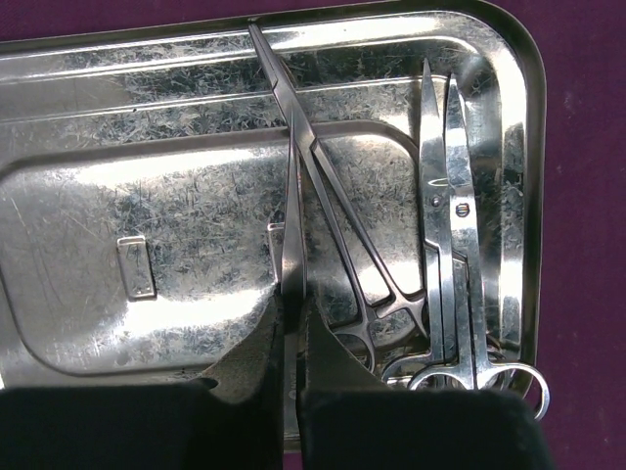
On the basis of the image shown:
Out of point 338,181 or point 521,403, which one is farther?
point 338,181

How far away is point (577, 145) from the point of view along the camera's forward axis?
0.137m

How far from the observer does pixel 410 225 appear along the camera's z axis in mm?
144

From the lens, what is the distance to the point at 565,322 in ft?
0.501

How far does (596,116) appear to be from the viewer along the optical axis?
0.443 ft

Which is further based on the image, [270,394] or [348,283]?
[348,283]

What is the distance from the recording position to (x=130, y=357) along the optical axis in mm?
158

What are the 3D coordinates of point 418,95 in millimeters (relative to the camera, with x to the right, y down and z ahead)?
(35, -50, 133)

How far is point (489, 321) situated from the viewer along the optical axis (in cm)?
14.9

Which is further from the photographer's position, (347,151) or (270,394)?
(347,151)

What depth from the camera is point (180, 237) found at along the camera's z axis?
0.146 m

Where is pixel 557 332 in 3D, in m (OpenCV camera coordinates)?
(0.097, 0.038, 0.154)

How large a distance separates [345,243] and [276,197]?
31 millimetres

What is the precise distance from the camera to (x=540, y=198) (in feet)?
0.452

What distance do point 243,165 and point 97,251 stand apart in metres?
0.067

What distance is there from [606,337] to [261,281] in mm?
142

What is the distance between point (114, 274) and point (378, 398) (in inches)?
5.73

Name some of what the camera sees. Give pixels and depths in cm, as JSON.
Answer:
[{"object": "slim steel instrument", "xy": [292, 235], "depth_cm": 14.1}, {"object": "tray", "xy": [518, 147], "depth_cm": 13.5}]
